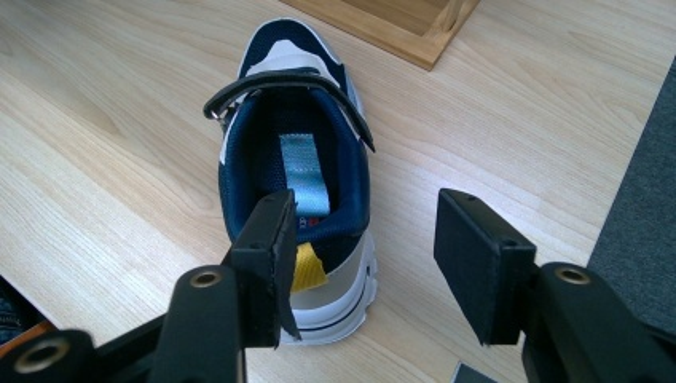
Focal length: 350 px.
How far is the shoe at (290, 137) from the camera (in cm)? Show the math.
Physical size ≈ 21.4 cm
Opposite edges: (269, 22), (329, 342)
Apparent size = √((329 - 269)² + (342 - 22)²) = 326 px
Depth = focal length × physical size / apparent size = 350 × 21.4 / 326 = 23.0 cm
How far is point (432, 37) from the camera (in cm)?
28.9
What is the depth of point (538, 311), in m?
0.068
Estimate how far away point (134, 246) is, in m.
0.239
